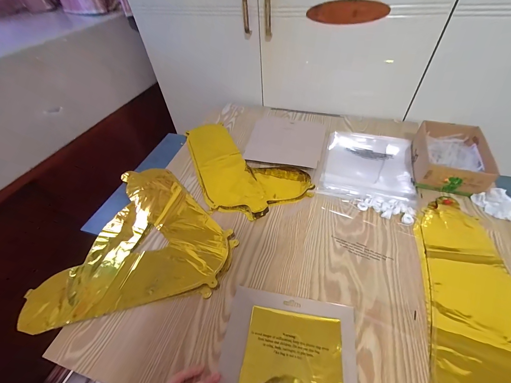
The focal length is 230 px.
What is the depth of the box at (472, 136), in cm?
54.5
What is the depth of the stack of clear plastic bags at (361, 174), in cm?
59.2
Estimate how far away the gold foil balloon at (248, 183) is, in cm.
63.3
